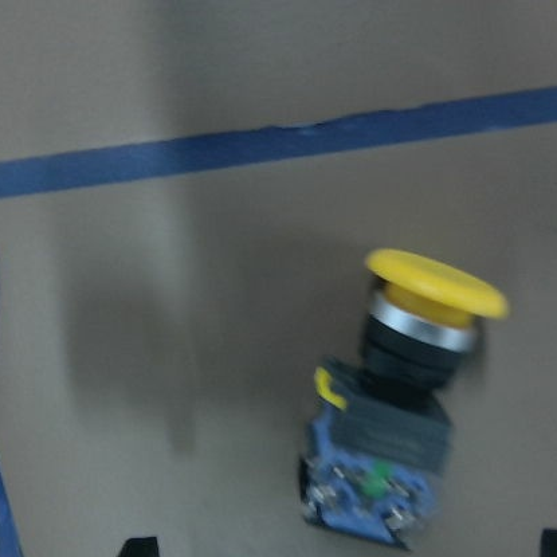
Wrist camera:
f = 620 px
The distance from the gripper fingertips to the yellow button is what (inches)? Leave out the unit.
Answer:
2.8
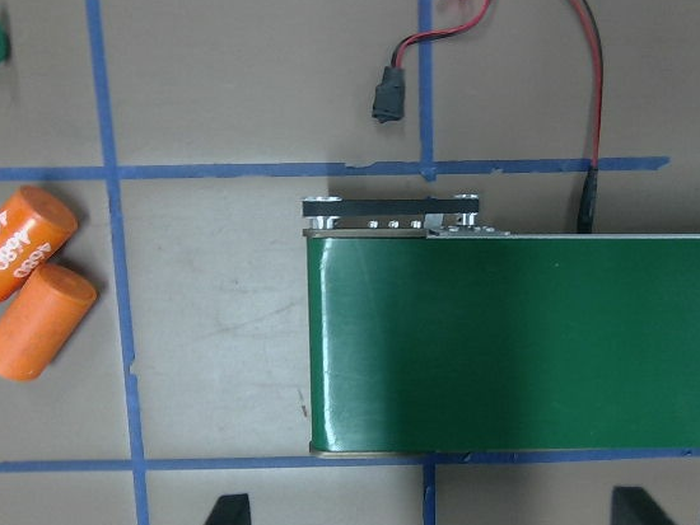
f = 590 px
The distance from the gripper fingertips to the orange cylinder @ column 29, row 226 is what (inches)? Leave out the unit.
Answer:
14.9
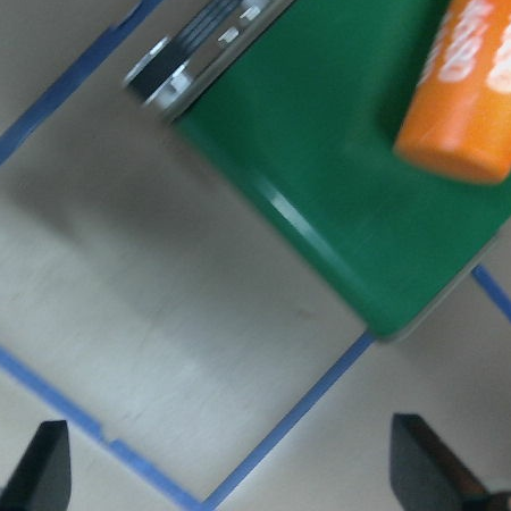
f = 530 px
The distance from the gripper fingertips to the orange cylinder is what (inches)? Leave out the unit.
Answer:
6.6
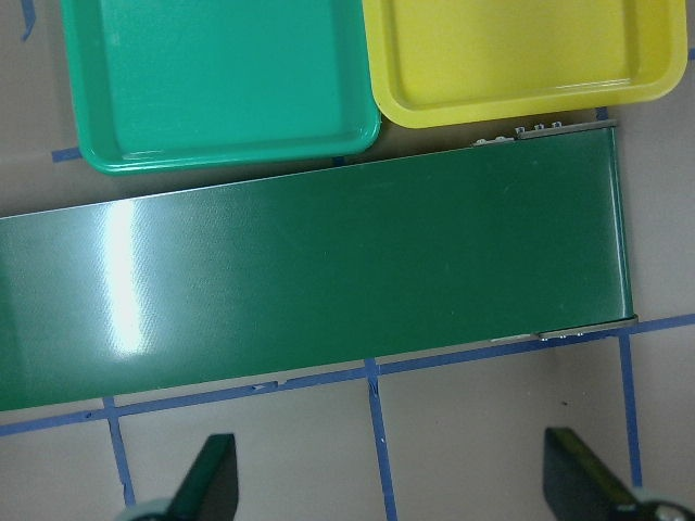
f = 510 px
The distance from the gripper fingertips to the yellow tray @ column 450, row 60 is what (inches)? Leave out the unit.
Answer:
14.6
